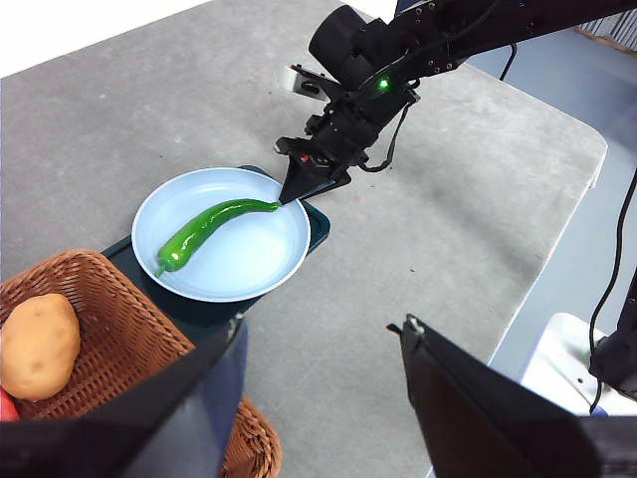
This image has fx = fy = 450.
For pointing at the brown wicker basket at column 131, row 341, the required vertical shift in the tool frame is down.
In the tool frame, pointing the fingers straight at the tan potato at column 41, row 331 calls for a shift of 23 centimetres left and 13 centimetres down.
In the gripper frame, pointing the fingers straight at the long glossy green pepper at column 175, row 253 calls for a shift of 16 centimetres left and 12 centimetres down.
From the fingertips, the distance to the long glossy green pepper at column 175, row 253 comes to 40 centimetres.
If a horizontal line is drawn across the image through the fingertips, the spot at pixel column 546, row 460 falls below it.
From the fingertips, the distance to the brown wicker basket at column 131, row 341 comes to 35 centimetres.
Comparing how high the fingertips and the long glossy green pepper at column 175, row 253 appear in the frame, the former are lower.
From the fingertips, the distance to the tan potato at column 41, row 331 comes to 34 centimetres.
